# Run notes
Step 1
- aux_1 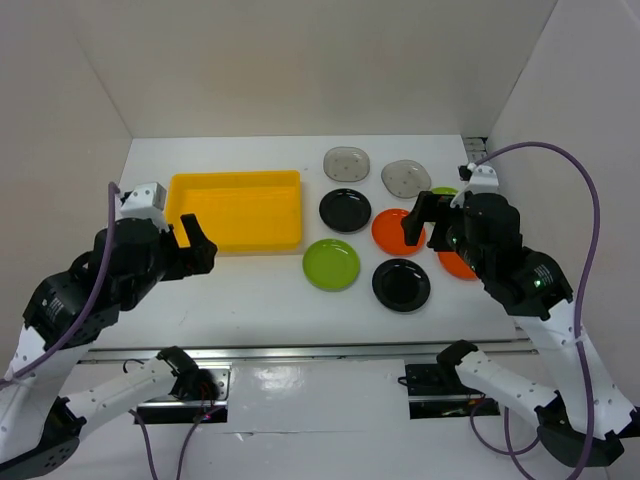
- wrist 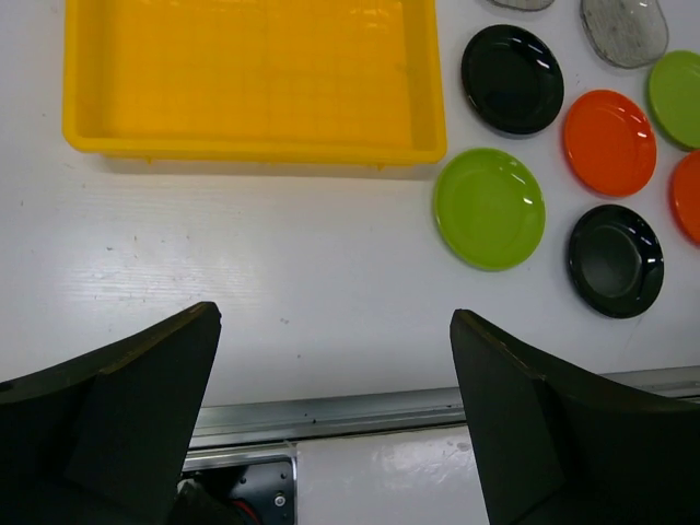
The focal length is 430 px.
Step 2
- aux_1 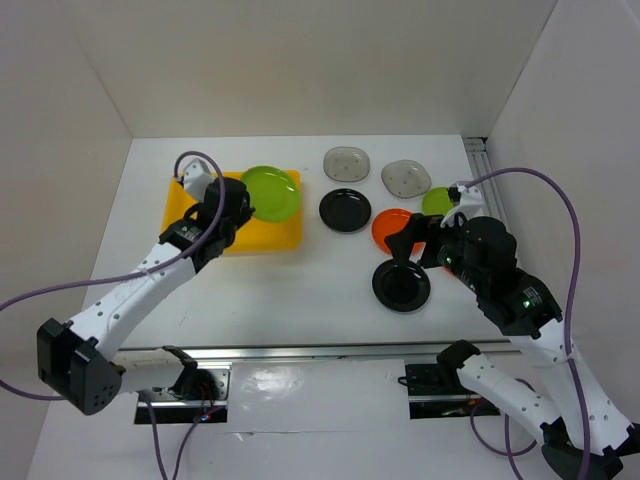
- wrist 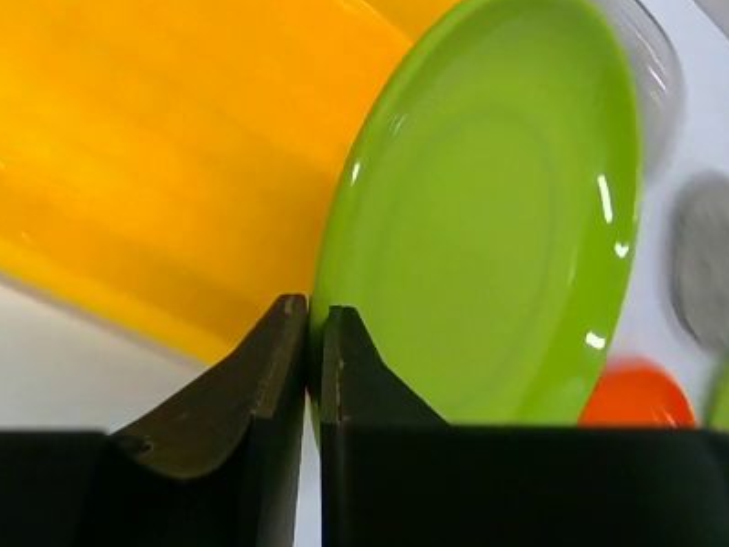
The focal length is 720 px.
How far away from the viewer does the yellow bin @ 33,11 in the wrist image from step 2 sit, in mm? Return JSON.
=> {"value_mm": 320}
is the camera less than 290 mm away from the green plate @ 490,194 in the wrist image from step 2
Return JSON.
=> {"value": true}
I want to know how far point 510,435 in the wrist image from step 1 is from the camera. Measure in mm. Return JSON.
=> {"value_mm": 94}
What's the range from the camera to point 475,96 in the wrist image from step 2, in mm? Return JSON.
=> {"value_mm": 175}
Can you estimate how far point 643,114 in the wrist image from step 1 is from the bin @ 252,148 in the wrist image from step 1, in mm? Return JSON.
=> {"value_mm": 551}
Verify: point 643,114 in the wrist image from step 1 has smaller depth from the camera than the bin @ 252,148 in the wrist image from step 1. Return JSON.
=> {"value": false}
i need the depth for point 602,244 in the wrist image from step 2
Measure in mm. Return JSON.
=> {"value_mm": 232}
